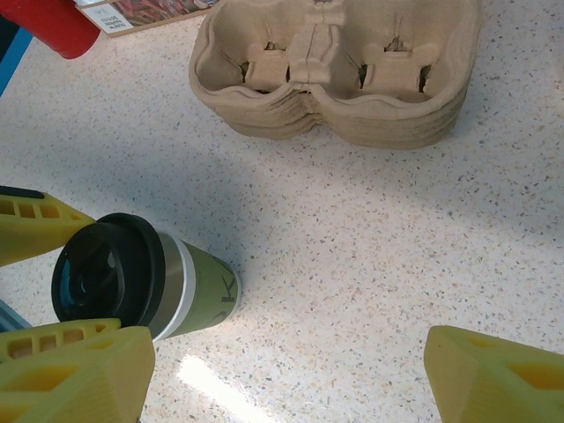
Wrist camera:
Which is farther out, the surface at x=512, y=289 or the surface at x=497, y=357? surface at x=512, y=289
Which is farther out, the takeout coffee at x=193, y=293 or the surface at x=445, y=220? surface at x=445, y=220
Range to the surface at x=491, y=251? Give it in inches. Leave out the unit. 10.5
